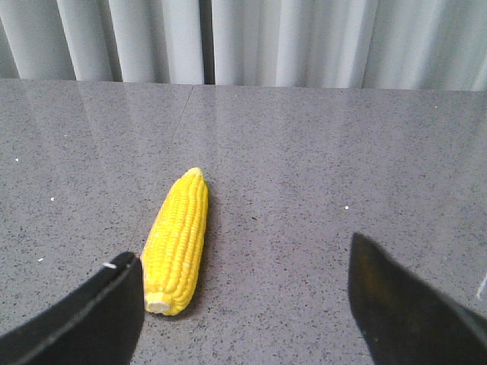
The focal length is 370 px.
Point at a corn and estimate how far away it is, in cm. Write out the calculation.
Location: (179, 239)
Edge pixels: (148, 235), (203, 245)
Size in the image = √((203 − 148)² + (245 − 235)²) = 56 px
Physical size ≈ 4.9 cm
Depth = focal length × physical size / size in the image = 370 × 4.9 / 56 = 32.4 cm
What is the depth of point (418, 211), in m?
0.419
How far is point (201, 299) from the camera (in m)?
0.326
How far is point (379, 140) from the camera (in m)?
0.545
